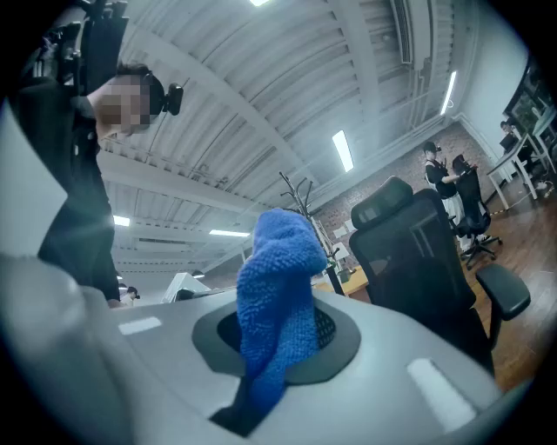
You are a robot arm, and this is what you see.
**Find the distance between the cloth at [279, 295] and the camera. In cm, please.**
6.6 centimeters.

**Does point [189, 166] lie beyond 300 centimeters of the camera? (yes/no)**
No.

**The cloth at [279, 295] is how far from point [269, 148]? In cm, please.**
235.5 centimeters.

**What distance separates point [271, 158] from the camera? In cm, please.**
227.1 centimeters.

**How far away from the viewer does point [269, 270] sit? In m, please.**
0.066 meters.

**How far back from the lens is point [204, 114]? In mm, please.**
1216 millimeters.

